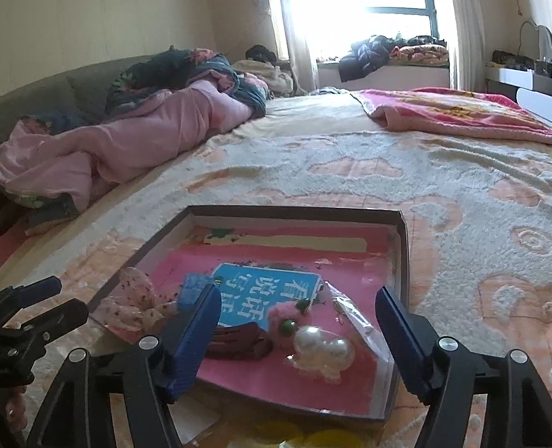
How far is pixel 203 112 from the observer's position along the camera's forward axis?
0.840m

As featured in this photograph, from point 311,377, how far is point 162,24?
262.2 centimetres

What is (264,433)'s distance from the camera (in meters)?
0.140

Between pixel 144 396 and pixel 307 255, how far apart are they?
0.255 meters

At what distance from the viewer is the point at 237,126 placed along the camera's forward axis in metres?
1.058

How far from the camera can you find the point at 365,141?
0.583 m

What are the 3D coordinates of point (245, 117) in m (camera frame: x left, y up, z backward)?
(0.138, 0.455, -1.077)

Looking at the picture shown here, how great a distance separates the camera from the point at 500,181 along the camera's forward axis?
342 millimetres

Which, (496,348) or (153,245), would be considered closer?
(496,348)

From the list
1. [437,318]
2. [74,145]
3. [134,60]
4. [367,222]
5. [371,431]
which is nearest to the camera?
[371,431]

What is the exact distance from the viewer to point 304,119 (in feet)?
3.105

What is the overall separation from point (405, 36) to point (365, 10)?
0.570 meters

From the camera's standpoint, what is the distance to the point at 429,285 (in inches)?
8.77

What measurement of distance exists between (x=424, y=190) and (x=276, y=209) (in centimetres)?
23.9

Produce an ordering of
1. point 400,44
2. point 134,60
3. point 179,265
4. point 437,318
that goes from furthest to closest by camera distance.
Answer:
point 400,44
point 134,60
point 179,265
point 437,318

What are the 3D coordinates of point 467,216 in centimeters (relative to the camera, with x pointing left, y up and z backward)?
(-25.9, 0.9, -29.4)

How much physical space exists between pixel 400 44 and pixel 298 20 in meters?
1.089

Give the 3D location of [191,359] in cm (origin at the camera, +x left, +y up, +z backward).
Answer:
(3.0, -4.6, -8.0)

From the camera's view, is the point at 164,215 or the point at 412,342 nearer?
the point at 412,342

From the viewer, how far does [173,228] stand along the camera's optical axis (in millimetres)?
362

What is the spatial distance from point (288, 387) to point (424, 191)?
1.139 feet

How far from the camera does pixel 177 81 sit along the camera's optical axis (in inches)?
44.01

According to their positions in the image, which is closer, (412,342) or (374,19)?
(412,342)
